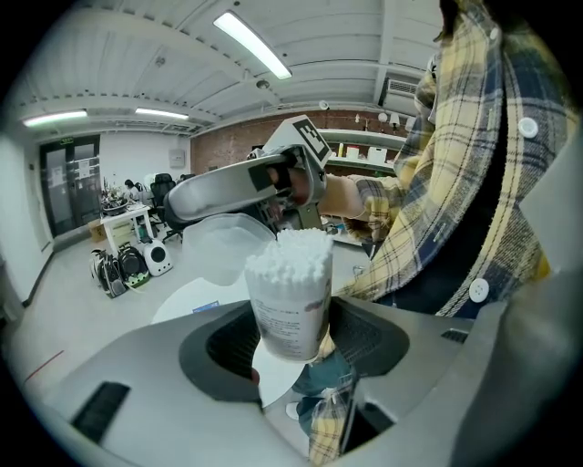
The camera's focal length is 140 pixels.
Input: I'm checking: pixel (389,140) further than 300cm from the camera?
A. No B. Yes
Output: A
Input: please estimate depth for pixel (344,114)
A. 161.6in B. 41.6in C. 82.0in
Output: C
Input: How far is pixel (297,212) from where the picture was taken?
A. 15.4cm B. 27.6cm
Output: A
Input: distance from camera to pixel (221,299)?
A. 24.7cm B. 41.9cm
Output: B
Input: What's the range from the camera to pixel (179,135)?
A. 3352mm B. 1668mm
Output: A
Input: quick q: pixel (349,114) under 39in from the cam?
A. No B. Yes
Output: A
